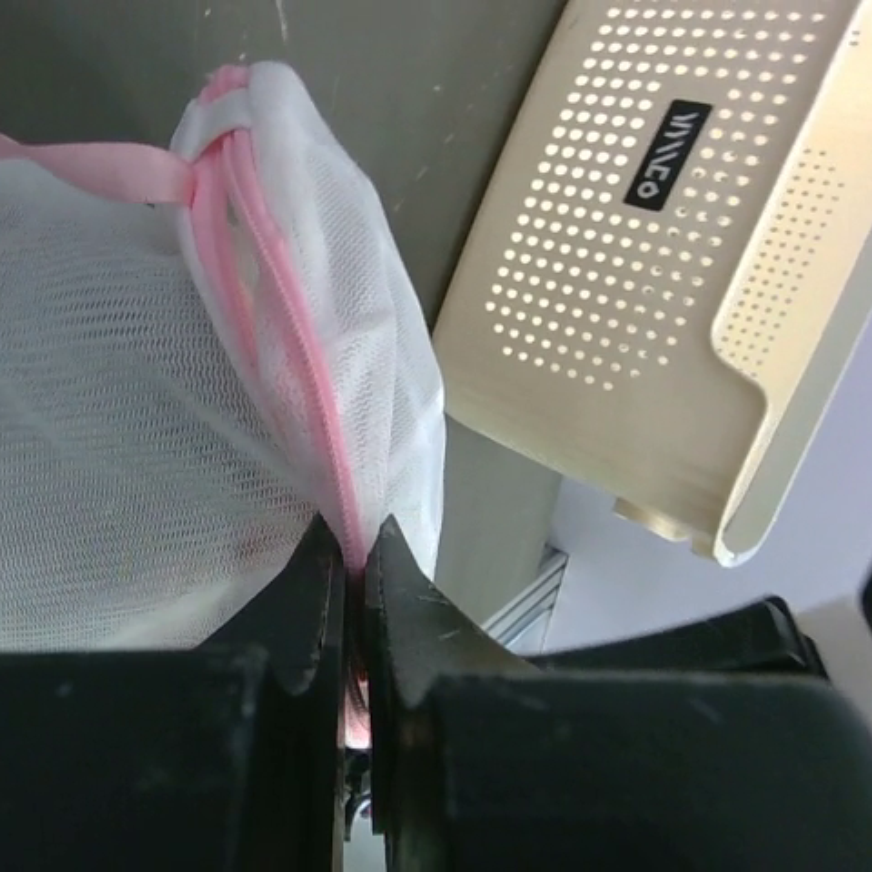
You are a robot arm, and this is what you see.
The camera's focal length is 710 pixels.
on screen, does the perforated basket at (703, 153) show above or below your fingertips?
above

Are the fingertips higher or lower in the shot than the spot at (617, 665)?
higher

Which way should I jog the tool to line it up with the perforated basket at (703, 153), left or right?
right

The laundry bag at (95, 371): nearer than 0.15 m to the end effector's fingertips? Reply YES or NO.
YES

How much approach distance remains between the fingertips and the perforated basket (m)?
0.254 m

